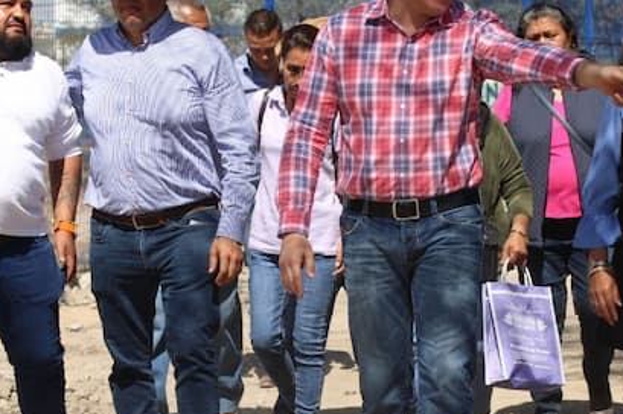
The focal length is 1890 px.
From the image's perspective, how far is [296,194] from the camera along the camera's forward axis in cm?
602

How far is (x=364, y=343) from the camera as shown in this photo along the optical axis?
5960 mm

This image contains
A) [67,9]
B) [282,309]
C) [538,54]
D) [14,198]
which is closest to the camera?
[538,54]

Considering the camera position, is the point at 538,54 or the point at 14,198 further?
the point at 14,198

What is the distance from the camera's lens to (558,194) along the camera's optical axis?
8.42m

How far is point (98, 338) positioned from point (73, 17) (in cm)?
251

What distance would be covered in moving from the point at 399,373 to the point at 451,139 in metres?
0.76

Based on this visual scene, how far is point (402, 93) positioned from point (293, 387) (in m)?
2.84

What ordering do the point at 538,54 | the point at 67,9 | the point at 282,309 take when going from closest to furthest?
1. the point at 538,54
2. the point at 282,309
3. the point at 67,9

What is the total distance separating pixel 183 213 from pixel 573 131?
219 centimetres

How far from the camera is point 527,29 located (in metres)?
8.20

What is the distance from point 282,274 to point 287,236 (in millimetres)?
134

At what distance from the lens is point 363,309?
592cm

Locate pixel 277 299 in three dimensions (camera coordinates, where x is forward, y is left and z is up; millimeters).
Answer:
(8385, 149, -409)

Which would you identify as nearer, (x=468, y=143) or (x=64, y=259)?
(x=468, y=143)

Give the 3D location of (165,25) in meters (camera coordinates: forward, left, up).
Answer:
(7.11, 0.55, 0.68)

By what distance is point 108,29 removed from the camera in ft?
23.5

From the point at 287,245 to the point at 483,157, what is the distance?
185 cm

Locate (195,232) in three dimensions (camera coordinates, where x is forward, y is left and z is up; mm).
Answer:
(6923, 424, -92)

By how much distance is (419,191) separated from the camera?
582 centimetres

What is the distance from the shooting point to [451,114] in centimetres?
582

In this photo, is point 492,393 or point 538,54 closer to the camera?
point 538,54

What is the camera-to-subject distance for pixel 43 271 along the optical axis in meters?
6.93
